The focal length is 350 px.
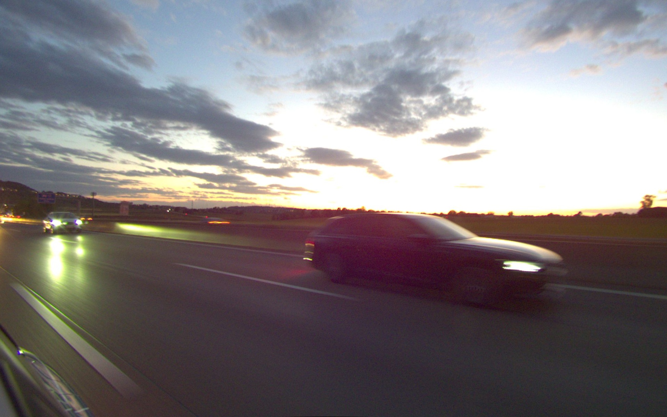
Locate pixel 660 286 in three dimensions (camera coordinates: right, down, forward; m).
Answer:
(6.26, 1.45, 6.53)

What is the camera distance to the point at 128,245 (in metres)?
16.4

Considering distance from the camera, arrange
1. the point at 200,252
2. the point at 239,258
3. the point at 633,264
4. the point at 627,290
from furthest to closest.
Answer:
1. the point at 200,252
2. the point at 239,258
3. the point at 633,264
4. the point at 627,290

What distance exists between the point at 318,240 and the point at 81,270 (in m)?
6.60

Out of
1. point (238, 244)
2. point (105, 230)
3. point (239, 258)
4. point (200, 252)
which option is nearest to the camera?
point (239, 258)

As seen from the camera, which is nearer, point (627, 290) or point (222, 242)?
point (627, 290)

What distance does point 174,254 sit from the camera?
1271 centimetres

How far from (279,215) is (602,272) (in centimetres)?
725

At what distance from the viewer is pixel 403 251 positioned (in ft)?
21.5

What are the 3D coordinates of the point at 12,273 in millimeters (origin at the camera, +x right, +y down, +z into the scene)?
(-8002, 1623, 8780)

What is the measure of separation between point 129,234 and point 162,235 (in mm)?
4795

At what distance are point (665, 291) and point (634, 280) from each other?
519 mm

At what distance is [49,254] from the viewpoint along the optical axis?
504 inches

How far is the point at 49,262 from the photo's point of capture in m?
10.8

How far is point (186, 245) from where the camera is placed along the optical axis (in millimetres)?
16298

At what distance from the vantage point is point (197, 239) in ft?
60.1

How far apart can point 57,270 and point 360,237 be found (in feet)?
26.9

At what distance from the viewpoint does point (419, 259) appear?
677 centimetres

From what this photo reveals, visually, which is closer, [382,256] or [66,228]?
[382,256]

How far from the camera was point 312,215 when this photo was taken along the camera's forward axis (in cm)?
821

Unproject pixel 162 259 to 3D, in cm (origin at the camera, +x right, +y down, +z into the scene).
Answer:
(-540, 165, 1128)

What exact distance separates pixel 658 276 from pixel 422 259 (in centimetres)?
449

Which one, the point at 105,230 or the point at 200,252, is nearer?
the point at 200,252
